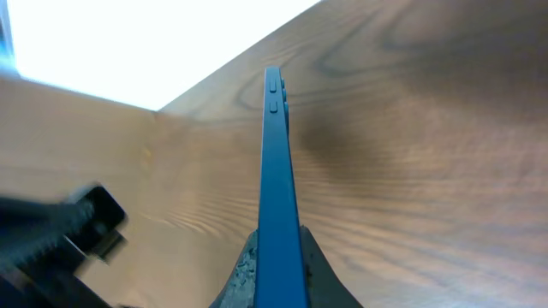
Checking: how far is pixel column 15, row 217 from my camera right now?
~13 centimeters
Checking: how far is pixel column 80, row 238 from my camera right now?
~20 centimeters
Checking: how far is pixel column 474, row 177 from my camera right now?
~22 centimeters
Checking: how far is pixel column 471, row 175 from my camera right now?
~22 centimeters
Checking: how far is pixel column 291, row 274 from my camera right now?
~7 centimeters
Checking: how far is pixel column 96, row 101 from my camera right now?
~82 centimeters
